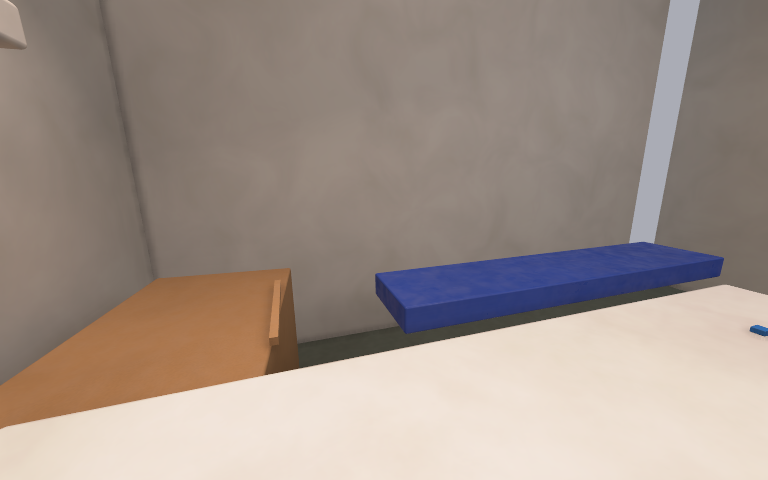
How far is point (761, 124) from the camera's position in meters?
2.096

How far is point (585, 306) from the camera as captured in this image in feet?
7.649

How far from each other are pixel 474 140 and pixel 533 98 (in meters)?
0.515

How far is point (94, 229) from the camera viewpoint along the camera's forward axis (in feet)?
3.729

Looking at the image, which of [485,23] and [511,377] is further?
[485,23]

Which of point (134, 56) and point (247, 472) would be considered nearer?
point (247, 472)

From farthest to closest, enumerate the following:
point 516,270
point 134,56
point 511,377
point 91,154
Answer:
point 134,56 → point 91,154 → point 516,270 → point 511,377

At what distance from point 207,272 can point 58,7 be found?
1.158m

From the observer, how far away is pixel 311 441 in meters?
0.374

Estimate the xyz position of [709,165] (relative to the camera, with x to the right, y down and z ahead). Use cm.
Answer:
(253.5, -58.0, 237.0)

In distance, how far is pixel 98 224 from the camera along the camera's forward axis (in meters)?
1.163

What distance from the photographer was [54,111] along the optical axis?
98.7cm

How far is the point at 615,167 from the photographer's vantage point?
2376mm

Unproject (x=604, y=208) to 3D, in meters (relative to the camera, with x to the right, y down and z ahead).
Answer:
(1.762, -0.252, 2.433)

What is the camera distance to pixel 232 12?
1.443m

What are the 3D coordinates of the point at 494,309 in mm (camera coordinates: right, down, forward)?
(242, 152, 666)

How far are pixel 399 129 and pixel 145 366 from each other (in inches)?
62.84

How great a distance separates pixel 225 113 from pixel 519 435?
1.730m

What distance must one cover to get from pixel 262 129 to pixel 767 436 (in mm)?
1829

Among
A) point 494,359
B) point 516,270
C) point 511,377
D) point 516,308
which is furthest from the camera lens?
point 516,270

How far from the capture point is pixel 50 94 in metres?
0.976

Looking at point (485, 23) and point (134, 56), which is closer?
point (134, 56)

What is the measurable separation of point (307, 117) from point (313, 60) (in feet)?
0.937
